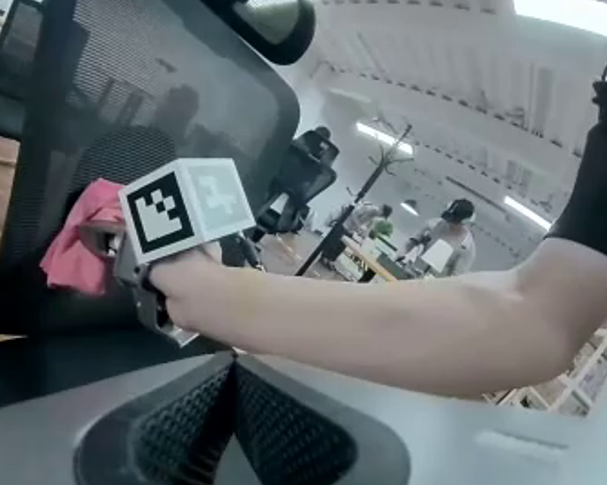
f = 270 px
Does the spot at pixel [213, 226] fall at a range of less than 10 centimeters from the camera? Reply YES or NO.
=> NO
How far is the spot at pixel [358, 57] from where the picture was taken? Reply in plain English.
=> The camera sees the spot at pixel [358, 57] at a depth of 355.0 centimeters.
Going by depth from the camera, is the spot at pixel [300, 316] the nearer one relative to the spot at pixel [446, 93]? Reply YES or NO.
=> YES
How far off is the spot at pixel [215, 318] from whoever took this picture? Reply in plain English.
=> From the lens, the spot at pixel [215, 318] is about 19.7 centimeters away.
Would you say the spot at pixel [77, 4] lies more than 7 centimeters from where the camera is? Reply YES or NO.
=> YES
